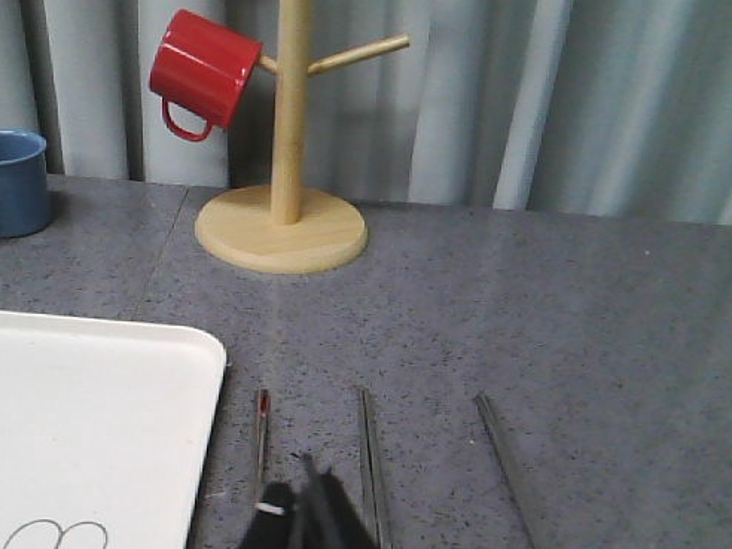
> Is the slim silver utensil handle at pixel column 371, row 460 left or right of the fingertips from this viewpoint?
right
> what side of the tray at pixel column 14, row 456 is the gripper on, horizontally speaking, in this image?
right
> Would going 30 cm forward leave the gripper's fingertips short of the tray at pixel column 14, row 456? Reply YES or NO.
NO.
